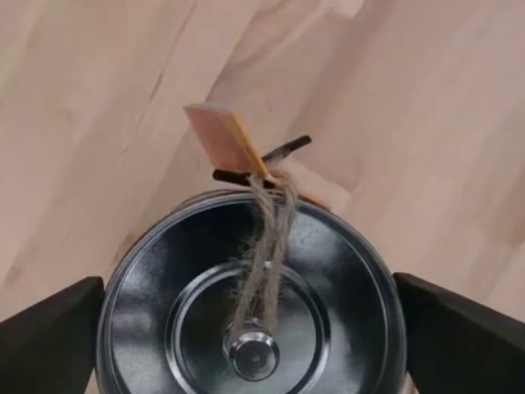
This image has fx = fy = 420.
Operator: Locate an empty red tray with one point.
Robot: Not in this picture
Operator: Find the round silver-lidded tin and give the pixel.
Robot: (253, 331)
